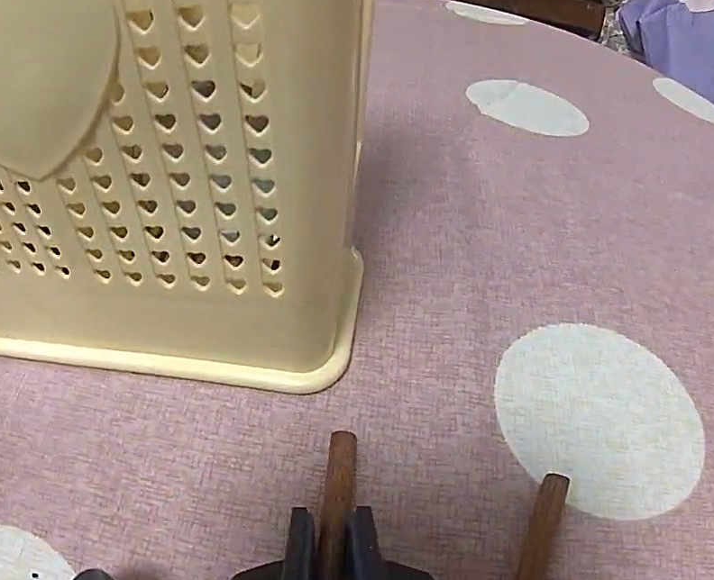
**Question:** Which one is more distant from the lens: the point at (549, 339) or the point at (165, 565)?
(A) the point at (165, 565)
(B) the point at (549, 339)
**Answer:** (B)

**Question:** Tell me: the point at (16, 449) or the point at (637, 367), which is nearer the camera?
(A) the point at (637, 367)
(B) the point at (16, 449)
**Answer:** (B)

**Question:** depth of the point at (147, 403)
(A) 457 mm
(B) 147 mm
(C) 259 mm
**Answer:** (B)

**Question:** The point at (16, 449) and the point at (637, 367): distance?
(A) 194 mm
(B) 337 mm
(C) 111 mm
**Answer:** (A)

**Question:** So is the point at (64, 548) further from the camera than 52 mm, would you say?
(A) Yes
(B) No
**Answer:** (A)

